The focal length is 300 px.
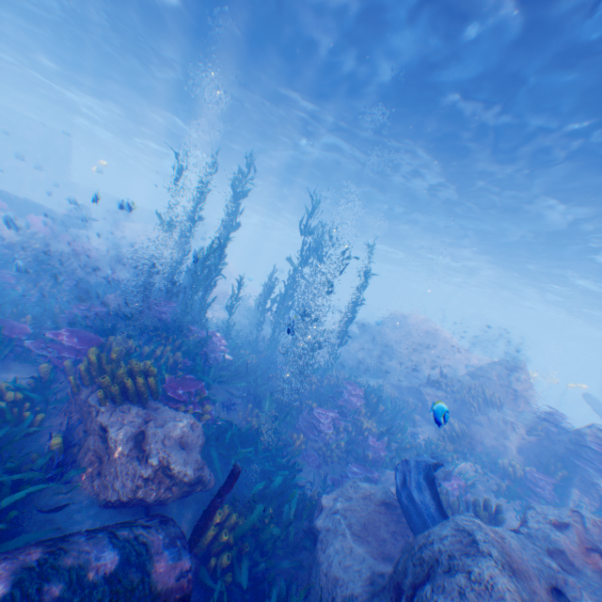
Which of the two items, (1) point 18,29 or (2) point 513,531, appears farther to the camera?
(1) point 18,29

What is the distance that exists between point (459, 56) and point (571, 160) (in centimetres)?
656

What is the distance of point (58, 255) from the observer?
16.2 m

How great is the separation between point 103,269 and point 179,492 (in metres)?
21.1

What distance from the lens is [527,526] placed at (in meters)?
5.39

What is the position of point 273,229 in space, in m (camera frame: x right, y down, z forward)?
(-5.23, -13.57, 56.78)

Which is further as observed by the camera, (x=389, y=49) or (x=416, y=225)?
(x=416, y=225)

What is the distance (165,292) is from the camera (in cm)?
1397

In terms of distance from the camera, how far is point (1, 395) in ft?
17.6

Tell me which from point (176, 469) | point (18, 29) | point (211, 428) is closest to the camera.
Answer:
point (176, 469)

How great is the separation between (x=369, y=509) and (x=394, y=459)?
415cm

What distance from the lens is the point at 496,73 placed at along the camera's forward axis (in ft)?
31.0

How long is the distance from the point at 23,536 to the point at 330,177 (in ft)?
75.3

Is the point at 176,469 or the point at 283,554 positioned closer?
the point at 176,469

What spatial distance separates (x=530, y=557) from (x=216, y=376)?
7621 millimetres

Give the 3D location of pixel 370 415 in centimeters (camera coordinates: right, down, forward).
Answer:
(255, 422, 1110)

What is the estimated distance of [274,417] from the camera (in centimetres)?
864

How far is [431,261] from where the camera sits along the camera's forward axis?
36.3 meters

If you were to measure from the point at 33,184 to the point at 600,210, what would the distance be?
45862 millimetres

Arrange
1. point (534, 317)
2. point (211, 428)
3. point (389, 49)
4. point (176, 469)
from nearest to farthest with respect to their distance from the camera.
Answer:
point (176, 469)
point (211, 428)
point (389, 49)
point (534, 317)

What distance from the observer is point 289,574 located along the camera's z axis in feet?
18.3

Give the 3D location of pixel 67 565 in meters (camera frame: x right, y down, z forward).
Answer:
(-2.14, 2.42, 2.75)

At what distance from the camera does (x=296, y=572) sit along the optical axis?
5.52 m
